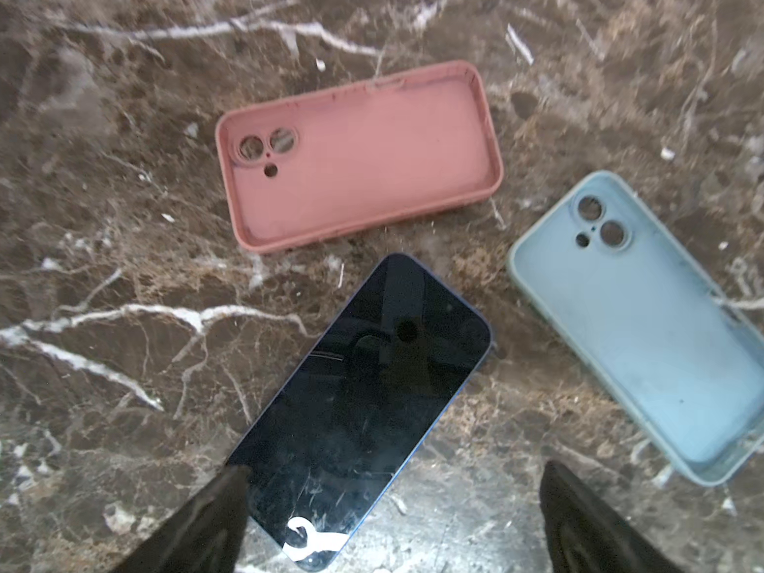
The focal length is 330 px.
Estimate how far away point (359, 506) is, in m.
0.170
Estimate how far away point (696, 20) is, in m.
0.197
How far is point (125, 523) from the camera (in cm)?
17.1
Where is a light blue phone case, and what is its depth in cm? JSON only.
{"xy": [678, 355], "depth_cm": 17.6}
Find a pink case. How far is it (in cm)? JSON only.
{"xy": [393, 154], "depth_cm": 18.9}
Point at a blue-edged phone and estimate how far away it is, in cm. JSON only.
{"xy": [337, 433], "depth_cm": 17.4}
